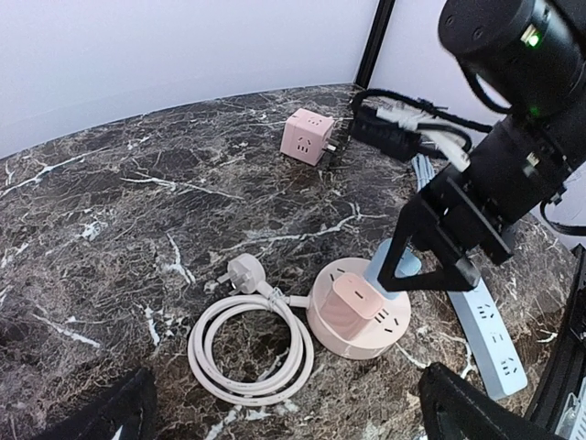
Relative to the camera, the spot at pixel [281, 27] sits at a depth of 58 centimetres.
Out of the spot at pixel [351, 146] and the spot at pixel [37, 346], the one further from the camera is the spot at pixel [351, 146].
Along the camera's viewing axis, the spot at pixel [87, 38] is 37 centimetres out.
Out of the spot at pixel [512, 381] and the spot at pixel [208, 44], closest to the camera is the spot at pixel [512, 381].
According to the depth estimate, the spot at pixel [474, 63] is 11 centimetres from the camera.
